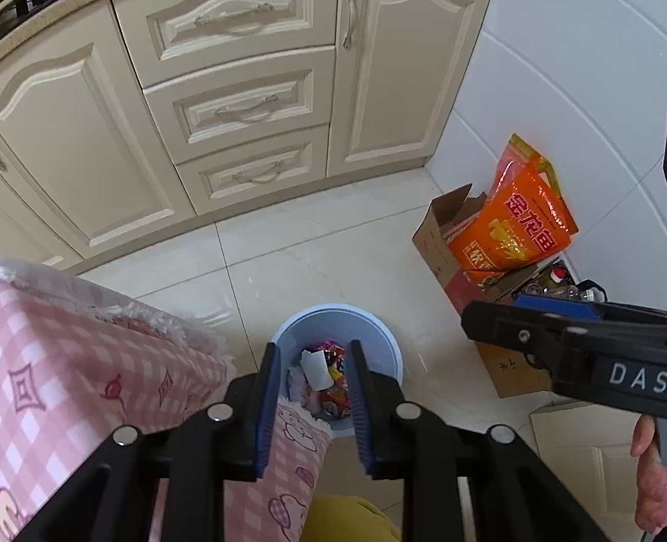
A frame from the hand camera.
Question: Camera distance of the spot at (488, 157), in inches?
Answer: About 31.4 in

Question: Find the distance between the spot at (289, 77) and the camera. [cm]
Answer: About 57.6 cm

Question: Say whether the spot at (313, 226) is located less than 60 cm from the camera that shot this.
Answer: Nope

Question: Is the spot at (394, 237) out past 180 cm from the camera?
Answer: Nope

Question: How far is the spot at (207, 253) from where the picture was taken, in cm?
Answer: About 89.6 cm

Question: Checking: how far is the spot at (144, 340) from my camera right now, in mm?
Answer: About 210 mm

